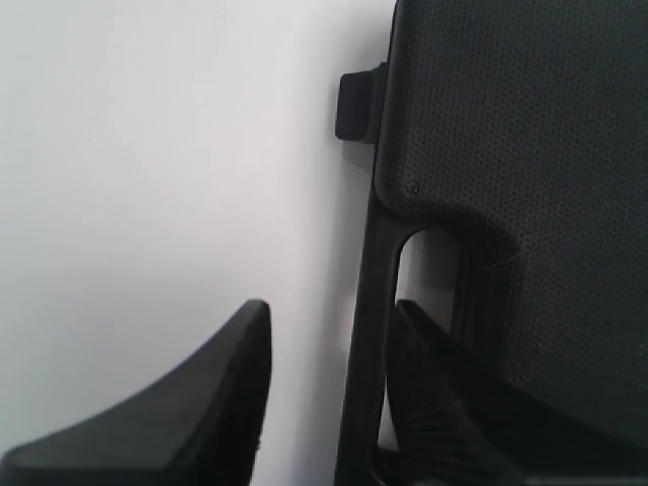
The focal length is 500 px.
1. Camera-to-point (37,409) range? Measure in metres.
0.235 m.
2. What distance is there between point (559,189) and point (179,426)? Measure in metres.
0.136 m.
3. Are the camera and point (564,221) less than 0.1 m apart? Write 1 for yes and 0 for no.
0
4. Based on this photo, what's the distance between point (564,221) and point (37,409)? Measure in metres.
0.239 m.
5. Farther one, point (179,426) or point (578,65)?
Point (578,65).
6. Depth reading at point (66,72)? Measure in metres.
0.229 m.
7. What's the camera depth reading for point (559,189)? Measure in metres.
0.158 m.
